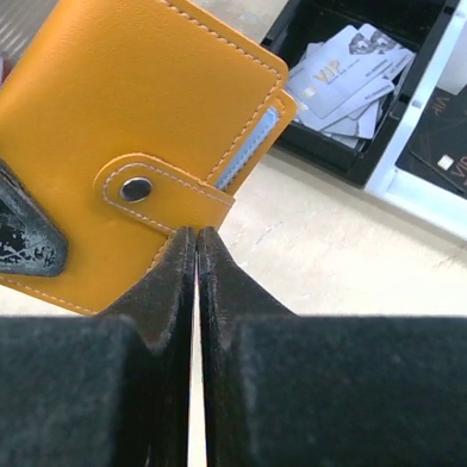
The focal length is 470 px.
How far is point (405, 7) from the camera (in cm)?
41.0
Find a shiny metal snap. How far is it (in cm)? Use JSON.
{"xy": [137, 187], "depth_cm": 13.9}
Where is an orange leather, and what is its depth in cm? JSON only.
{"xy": [131, 85], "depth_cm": 12.7}
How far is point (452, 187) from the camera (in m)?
0.369
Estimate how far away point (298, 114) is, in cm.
40.4
